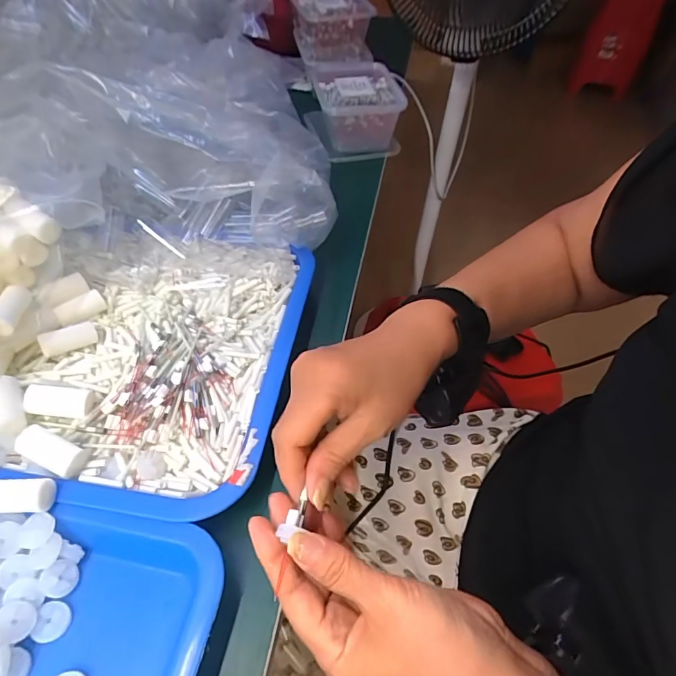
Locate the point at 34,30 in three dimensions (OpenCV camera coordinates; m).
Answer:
(-0.411, -0.415, 0.601)

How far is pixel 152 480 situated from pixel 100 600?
2.96 inches

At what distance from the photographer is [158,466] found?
1.009 feet

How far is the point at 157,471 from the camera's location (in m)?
0.306

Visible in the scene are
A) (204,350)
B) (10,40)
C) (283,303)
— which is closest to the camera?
(204,350)

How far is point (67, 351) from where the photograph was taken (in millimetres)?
361

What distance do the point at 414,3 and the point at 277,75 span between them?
303mm

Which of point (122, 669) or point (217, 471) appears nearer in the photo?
point (122, 669)

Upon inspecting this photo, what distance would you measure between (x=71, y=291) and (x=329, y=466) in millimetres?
282

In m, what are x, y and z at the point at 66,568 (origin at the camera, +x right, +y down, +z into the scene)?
(-0.169, 0.144, 0.267)

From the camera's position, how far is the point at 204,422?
0.331 meters

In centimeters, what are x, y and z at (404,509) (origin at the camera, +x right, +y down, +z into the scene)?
(7.0, 18.2, 46.1)

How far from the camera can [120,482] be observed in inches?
11.51

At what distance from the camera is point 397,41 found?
887 millimetres

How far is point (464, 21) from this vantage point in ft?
2.538

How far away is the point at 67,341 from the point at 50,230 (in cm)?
8.9

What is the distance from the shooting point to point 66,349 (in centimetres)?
36.2

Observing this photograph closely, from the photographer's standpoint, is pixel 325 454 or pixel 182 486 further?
pixel 182 486

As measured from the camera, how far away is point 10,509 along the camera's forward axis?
26.2 centimetres

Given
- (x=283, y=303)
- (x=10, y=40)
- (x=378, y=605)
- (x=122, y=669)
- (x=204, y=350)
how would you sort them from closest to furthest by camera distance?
1. (x=378, y=605)
2. (x=122, y=669)
3. (x=204, y=350)
4. (x=283, y=303)
5. (x=10, y=40)

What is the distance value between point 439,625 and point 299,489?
0.099 metres

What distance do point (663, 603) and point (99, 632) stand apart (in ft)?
1.015

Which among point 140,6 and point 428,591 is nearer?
point 428,591
